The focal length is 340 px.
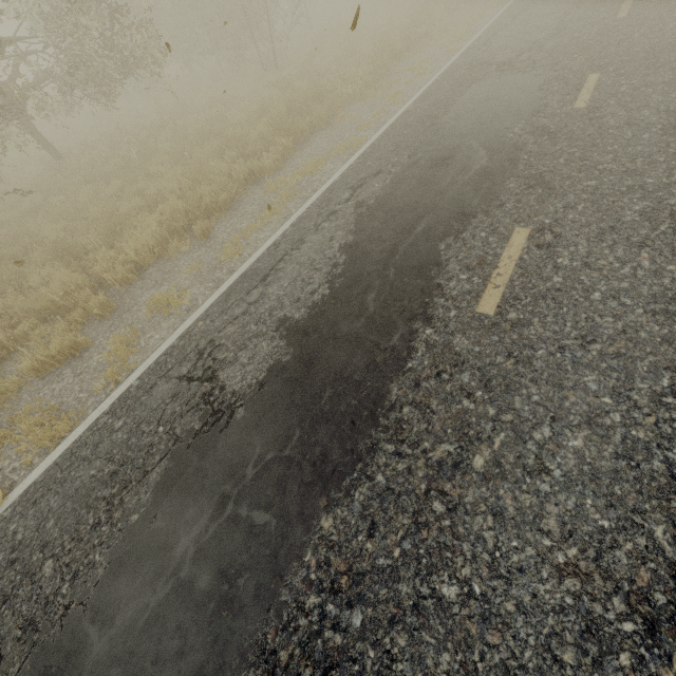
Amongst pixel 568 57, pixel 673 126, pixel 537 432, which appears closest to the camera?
pixel 537 432

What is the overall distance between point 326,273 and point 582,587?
3877 mm

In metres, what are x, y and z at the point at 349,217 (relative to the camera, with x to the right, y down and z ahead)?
(0.18, -1.94, 5.42)

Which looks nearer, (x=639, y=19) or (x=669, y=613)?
(x=669, y=613)

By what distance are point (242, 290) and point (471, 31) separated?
12.4 metres

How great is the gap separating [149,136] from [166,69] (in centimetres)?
1316

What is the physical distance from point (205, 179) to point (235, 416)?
5773 mm

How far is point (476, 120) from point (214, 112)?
9013 millimetres

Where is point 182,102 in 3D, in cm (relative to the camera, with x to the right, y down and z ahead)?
(-605, -912, 1312)

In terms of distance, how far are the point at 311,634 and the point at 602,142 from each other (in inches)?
268

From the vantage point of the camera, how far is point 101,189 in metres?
9.87

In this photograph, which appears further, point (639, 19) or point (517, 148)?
point (639, 19)

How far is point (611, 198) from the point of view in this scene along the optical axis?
13.6 ft

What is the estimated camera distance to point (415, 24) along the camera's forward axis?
1218cm

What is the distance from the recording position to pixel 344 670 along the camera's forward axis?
6.74ft

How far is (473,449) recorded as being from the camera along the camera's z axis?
268 cm

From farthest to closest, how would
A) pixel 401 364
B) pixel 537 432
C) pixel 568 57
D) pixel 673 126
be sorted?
1. pixel 568 57
2. pixel 673 126
3. pixel 401 364
4. pixel 537 432

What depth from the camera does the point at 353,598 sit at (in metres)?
2.27

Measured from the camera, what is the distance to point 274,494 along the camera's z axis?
2844mm

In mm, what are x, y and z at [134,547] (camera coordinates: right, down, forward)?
(-1726, 1780, 2869)

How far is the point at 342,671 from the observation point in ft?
6.74

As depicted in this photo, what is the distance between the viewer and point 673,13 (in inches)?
290
